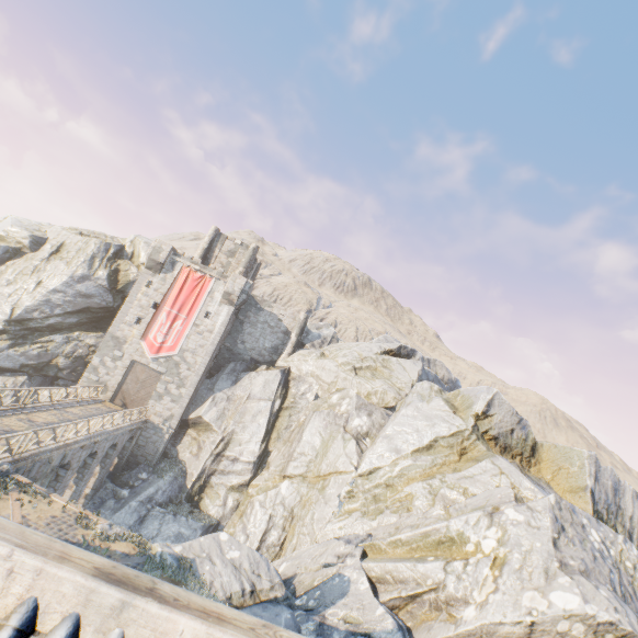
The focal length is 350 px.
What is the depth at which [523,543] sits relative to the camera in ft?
40.8

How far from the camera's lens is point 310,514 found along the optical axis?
21.0 meters

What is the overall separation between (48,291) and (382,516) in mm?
32264

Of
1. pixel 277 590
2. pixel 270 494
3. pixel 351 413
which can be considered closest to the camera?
pixel 277 590

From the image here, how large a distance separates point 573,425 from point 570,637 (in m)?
70.9

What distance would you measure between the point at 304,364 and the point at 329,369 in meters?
2.97

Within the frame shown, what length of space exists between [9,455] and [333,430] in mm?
17693

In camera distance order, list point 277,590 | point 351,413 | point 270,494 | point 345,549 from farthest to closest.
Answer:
1. point 351,413
2. point 270,494
3. point 345,549
4. point 277,590

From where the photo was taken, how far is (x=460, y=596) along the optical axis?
456 inches

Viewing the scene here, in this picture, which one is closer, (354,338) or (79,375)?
(79,375)

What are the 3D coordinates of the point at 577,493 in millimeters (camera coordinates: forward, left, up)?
(20105, -15025, -10193)

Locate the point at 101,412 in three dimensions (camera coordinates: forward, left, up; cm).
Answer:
(2669, 1623, -706)

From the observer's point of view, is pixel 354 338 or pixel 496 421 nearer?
pixel 496 421

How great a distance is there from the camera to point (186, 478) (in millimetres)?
27910

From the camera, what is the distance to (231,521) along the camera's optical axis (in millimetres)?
25294

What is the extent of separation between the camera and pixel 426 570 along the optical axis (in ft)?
40.8

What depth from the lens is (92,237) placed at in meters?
38.2

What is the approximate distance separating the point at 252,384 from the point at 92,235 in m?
24.3

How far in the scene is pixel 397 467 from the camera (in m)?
20.7

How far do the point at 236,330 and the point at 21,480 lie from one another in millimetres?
22458

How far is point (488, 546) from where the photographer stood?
12.7m

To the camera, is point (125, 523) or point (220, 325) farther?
point (220, 325)

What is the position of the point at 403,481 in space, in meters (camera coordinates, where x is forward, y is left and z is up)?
(20.40, -4.98, -9.52)
